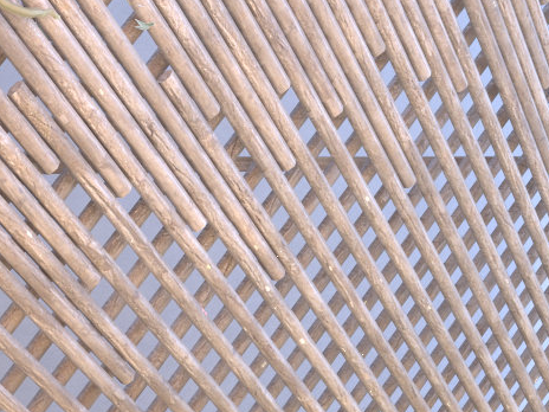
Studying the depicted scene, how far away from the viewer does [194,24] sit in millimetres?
1961

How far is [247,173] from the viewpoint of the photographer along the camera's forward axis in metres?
2.16

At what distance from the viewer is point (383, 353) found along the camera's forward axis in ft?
7.87

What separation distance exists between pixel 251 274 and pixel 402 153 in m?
0.48

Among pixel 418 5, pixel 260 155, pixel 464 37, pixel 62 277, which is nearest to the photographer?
pixel 62 277

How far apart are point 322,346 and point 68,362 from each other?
86.5 inches

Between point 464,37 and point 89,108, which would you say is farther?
point 464,37

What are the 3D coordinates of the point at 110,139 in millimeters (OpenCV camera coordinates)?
(-290, -113, 1839)

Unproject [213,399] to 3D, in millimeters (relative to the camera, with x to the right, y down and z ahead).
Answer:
(-121, 389, 2056)

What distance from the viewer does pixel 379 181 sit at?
4054mm

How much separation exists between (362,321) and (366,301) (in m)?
0.10

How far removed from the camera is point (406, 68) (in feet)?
7.65

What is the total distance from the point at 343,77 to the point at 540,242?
849mm

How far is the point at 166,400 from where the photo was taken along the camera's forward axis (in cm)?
197

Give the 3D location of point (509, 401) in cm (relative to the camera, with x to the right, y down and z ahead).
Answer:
(65, 53, 277)

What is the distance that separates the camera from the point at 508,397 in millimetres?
2756

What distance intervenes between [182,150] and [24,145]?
1.12 ft

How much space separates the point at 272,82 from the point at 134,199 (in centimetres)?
143

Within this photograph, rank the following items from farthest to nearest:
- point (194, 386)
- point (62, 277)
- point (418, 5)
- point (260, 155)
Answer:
point (194, 386), point (418, 5), point (260, 155), point (62, 277)

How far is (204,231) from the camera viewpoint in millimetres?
2093

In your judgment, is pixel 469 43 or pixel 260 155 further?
pixel 469 43

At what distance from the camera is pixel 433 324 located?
2.51 meters

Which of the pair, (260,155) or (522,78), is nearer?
(260,155)
